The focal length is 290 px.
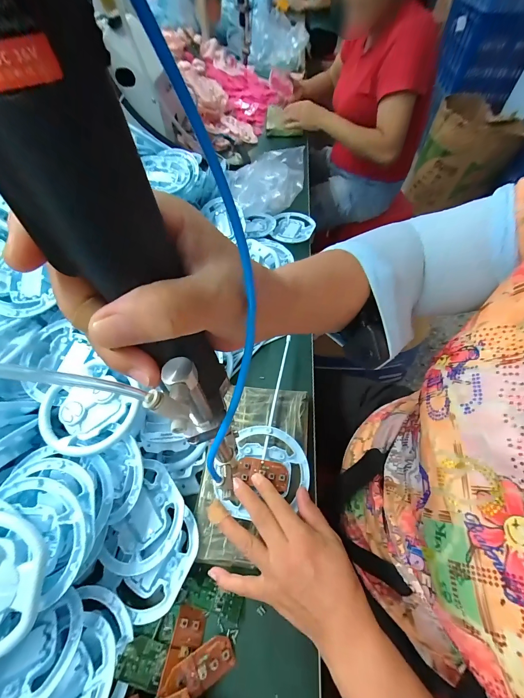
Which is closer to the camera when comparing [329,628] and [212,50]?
[329,628]

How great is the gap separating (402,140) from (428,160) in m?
1.25

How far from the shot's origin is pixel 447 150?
1.79 m

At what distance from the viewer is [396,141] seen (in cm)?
87.0

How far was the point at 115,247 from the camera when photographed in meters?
0.11

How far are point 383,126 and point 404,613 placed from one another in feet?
3.47

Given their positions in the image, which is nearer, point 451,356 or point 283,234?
point 451,356

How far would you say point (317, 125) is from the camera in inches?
34.55

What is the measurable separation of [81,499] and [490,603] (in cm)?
30.8

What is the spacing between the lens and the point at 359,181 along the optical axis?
42.79 inches

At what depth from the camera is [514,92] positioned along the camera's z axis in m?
1.81

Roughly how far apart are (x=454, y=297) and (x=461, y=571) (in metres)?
0.21

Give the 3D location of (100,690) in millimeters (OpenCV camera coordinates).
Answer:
(-128, 271, 232)

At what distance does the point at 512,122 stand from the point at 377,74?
1.46 m

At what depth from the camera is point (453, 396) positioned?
8.21 inches

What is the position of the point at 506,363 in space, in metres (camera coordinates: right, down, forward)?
(0.156, 0.009, 0.186)

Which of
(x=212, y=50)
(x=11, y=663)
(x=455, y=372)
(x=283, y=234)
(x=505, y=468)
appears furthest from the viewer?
(x=212, y=50)

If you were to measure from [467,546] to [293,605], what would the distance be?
16.9 centimetres

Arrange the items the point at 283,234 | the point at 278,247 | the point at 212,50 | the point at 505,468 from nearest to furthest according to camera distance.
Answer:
1. the point at 505,468
2. the point at 278,247
3. the point at 283,234
4. the point at 212,50

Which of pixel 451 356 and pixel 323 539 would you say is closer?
pixel 451 356

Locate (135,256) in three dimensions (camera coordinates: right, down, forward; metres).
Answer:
(-0.048, -0.035, 0.111)

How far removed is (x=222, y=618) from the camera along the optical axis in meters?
0.28

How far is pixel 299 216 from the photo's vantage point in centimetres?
65.6
